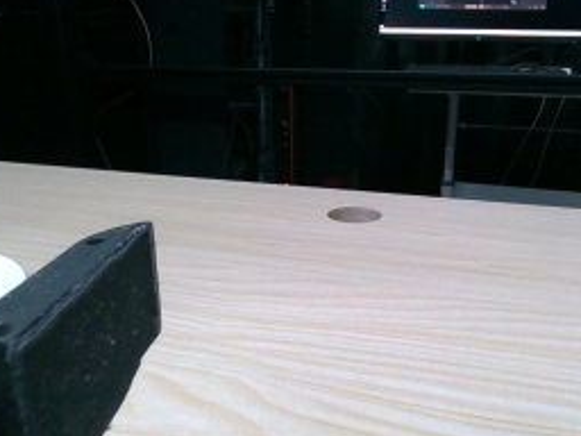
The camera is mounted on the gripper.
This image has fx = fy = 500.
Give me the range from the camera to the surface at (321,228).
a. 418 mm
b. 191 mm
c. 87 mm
a
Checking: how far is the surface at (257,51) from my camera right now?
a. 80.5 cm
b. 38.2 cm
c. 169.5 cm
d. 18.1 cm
c
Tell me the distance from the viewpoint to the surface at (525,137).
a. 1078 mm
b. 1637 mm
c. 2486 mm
b
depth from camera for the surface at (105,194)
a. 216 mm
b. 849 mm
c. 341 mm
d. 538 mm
d
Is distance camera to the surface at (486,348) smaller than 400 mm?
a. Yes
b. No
a
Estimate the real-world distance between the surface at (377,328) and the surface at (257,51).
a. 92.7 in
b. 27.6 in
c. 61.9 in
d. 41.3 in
c
